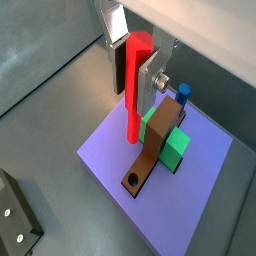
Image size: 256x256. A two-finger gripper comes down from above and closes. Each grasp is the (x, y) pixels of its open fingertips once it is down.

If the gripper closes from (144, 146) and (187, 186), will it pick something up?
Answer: No

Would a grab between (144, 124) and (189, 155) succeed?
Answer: Yes

